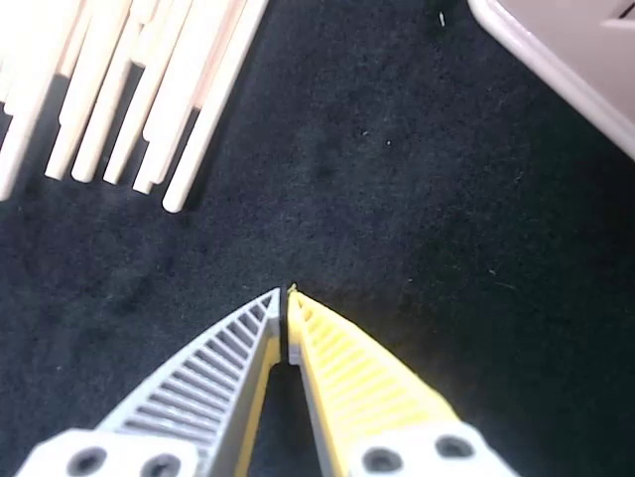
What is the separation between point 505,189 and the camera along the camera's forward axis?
14.3 cm

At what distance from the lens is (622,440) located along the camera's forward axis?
0.444ft

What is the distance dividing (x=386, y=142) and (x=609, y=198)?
7.1cm

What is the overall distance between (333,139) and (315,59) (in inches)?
1.09

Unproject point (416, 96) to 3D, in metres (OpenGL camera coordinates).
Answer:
(0.036, 0.044, -0.147)

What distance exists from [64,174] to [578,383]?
0.19 metres

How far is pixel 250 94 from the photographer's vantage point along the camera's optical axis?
15.4cm

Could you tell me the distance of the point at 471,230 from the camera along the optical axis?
0.14 m

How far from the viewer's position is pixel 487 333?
0.14 meters

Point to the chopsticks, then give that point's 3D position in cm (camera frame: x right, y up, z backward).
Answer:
[150,89], at (-5.6, 5.1, -16.1)

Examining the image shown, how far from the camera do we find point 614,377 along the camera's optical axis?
137 millimetres

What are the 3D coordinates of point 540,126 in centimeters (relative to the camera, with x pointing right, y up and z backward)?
(7.4, 3.4, -14.3)

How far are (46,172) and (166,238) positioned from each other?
0.170 ft

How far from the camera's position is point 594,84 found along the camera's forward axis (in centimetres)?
14.1

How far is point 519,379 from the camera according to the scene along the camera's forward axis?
5.56 inches
